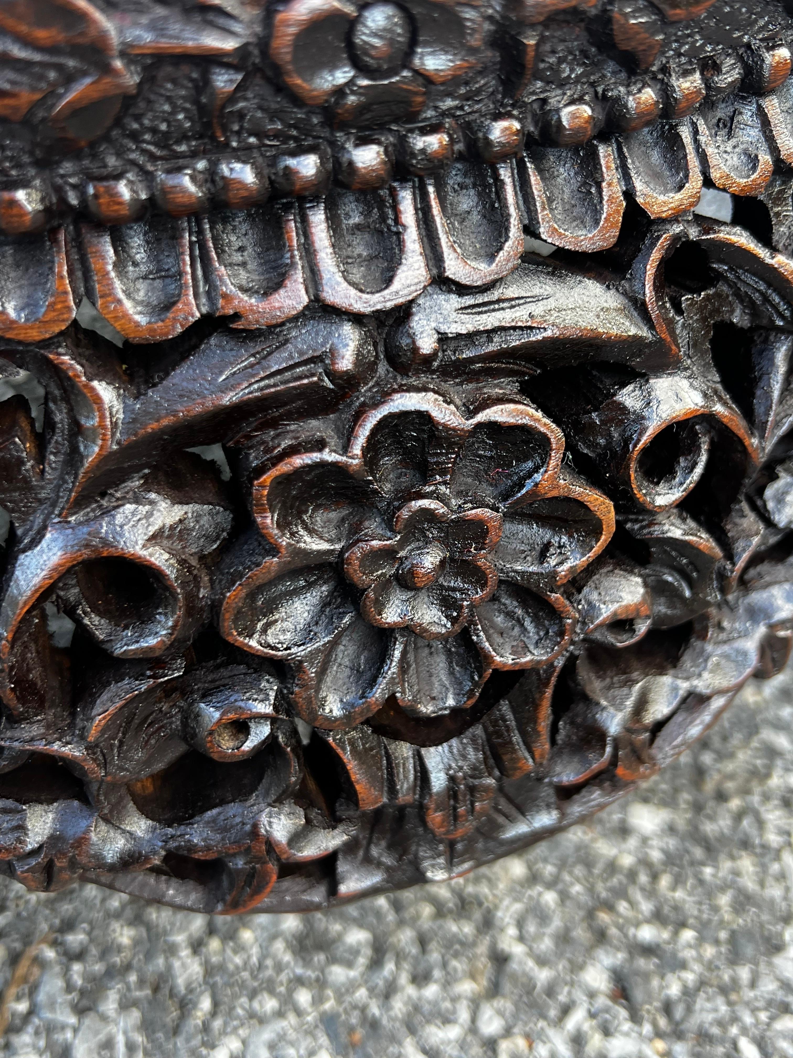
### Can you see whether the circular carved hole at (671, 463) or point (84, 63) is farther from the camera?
The circular carved hole at (671, 463)

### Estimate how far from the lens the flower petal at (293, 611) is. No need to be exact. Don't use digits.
Twenty-five centimetres

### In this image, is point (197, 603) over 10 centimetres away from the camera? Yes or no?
Yes

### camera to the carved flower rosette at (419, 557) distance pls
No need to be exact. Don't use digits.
Twenty-four centimetres

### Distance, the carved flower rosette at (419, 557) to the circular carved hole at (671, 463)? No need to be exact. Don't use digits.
Six centimetres

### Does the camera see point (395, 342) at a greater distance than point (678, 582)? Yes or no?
No

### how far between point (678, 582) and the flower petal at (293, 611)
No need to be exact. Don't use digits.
Eight centimetres

